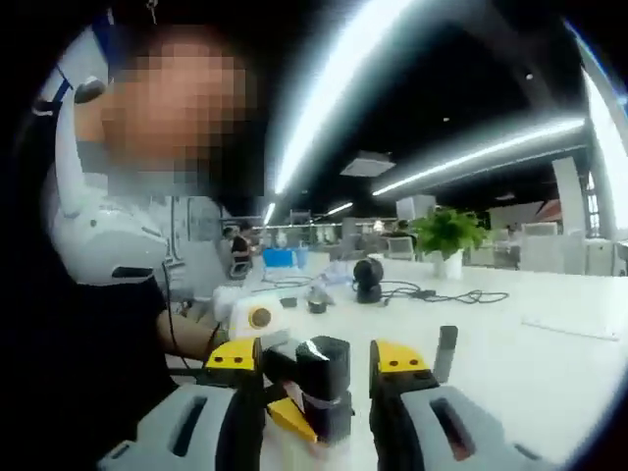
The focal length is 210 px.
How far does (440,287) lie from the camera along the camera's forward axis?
0.671 m

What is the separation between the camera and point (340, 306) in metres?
0.597

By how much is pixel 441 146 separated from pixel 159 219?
14.631ft

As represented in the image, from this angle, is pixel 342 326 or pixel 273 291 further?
pixel 273 291

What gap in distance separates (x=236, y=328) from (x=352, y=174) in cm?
444.4

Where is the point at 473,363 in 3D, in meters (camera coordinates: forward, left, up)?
(0.214, -0.228, -0.184)

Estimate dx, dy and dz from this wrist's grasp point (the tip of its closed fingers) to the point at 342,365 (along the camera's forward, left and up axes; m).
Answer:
(-0.031, 0.001, -0.010)

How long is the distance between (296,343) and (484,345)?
1.051 feet

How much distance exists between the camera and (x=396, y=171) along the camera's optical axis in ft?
13.832

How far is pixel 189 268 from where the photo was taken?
3.210 ft

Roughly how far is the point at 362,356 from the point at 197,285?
103.4cm

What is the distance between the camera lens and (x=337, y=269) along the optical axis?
873 millimetres

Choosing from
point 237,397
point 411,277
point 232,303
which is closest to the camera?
point 237,397

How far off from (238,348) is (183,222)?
3210 millimetres

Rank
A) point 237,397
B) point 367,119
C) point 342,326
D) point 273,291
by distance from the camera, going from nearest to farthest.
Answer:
point 237,397 < point 342,326 < point 273,291 < point 367,119

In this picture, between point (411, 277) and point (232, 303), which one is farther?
point (411, 277)

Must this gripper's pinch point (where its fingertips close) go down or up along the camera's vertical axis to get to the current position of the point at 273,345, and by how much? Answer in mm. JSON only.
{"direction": "down", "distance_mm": 68}

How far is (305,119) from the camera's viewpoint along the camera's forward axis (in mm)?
2460

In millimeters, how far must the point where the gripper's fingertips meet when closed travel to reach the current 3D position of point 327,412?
59

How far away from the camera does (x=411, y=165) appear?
12.733ft

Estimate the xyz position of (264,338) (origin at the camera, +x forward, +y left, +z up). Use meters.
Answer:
(0.214, 0.067, -0.109)

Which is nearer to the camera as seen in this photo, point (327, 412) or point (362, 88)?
point (327, 412)

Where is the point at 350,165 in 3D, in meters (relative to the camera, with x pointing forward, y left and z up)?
(3.806, -0.530, 1.496)

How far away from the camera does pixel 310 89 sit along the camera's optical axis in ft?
6.433

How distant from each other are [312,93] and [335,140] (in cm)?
125.6

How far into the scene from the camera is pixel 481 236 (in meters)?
0.670

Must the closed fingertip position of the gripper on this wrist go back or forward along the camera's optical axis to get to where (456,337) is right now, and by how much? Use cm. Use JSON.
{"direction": "forward", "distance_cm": 6.8}
